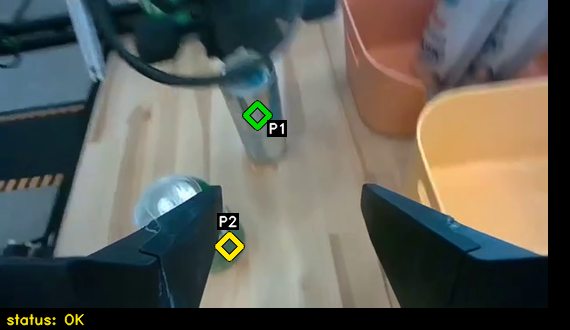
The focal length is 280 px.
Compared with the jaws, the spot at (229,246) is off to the left.
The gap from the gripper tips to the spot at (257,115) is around 176 millimetres.
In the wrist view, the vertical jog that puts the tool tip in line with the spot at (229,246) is 113 millimetres down.
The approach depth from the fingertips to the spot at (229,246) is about 112 millimetres.
